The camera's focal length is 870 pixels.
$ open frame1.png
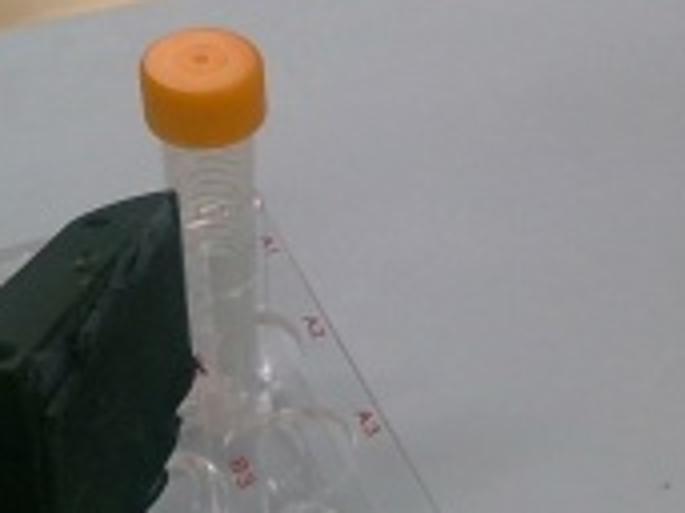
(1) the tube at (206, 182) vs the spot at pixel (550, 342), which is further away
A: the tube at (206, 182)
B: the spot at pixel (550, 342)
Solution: B
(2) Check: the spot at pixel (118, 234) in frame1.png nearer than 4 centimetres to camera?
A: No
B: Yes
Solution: A
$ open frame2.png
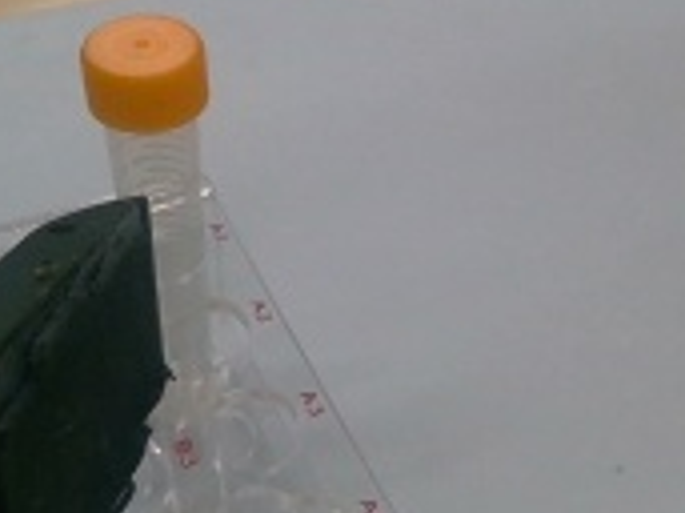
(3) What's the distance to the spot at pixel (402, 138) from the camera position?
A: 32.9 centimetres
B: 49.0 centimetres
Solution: A
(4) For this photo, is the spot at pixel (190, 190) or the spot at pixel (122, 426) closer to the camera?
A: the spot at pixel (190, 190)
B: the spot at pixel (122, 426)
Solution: B
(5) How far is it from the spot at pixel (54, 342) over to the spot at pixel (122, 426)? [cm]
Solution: 1.5 centimetres
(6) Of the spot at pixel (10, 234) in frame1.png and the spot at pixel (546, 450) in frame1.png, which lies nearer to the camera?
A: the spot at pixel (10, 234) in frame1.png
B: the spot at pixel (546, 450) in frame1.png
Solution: B
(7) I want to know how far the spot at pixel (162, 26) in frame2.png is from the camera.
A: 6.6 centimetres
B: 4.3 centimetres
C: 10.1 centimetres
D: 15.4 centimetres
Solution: D
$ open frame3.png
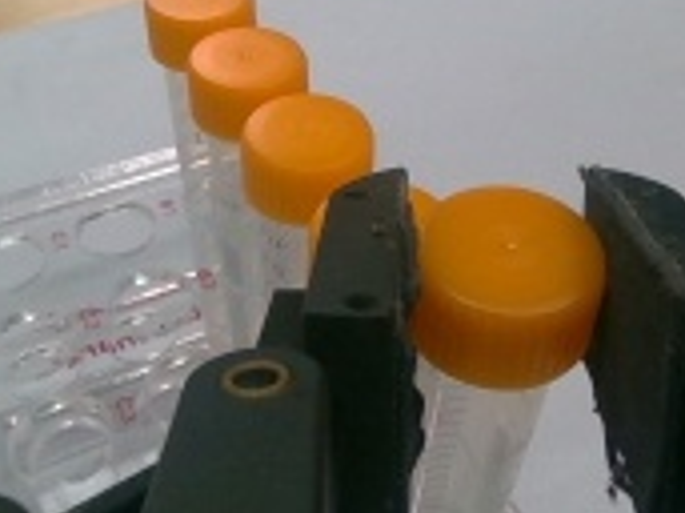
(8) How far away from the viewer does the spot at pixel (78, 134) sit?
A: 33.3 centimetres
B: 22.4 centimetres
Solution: A
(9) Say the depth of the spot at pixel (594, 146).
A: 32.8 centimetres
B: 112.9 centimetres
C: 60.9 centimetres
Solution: A
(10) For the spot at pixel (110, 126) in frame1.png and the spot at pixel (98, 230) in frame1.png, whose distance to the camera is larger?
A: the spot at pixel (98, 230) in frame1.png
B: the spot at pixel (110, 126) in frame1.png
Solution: B
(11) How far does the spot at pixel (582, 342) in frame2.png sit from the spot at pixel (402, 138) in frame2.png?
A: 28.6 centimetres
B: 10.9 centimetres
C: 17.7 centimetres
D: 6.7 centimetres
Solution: B
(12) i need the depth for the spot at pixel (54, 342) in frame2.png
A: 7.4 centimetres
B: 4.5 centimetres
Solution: A
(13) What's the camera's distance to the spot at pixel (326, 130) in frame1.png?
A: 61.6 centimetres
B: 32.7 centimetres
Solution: B
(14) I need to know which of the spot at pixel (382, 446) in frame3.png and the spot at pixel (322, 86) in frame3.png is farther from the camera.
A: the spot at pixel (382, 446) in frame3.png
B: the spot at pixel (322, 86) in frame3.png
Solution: B
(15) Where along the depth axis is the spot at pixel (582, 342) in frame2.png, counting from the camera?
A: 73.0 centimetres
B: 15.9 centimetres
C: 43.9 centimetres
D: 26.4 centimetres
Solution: D
